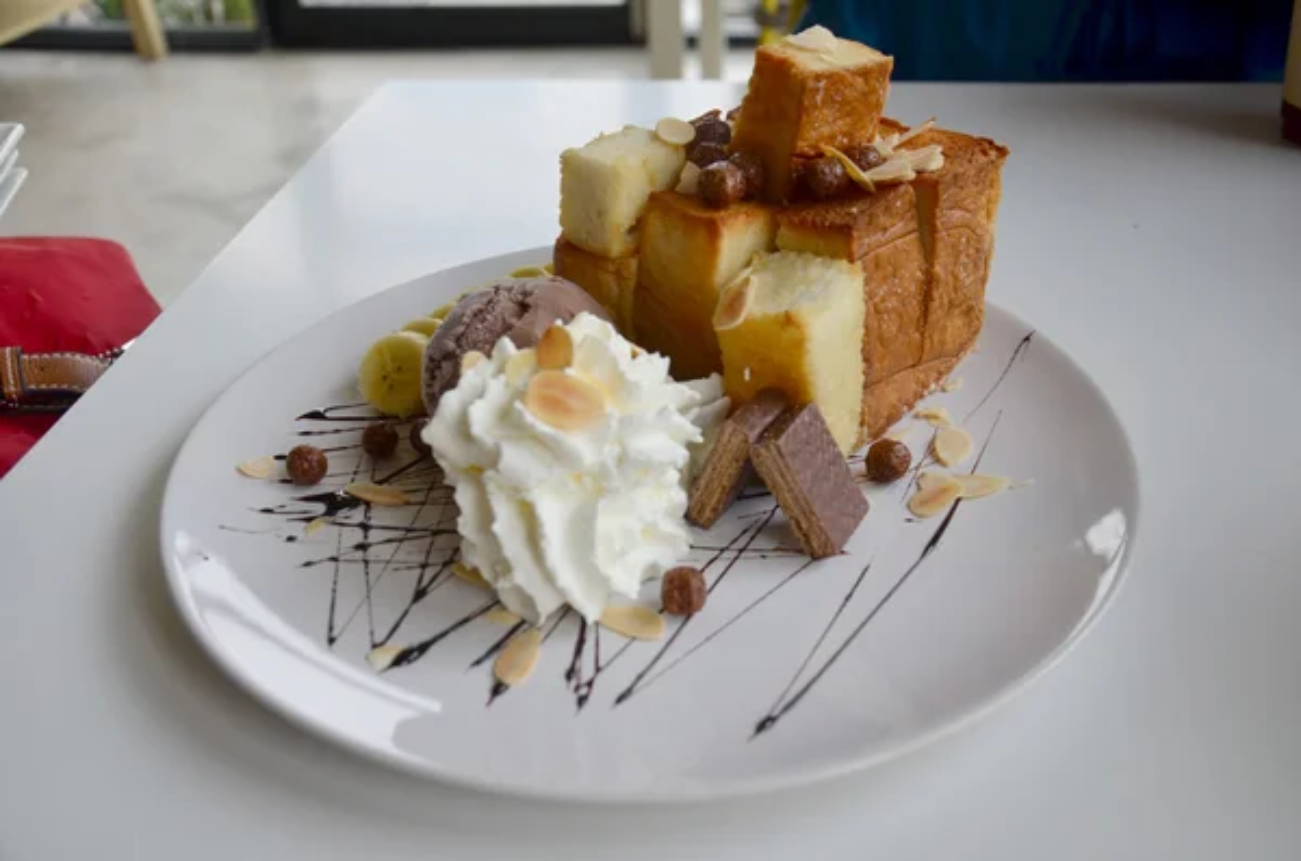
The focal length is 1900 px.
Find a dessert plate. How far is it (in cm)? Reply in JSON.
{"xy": [725, 664], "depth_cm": 50.4}
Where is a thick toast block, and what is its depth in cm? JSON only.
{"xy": [913, 267], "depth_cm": 61.4}
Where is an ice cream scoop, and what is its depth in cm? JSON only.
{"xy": [499, 322], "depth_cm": 59.1}
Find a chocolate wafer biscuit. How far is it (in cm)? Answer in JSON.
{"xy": [809, 480], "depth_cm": 54.3}
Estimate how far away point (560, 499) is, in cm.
53.2
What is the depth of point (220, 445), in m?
0.589
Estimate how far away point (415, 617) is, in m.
0.521
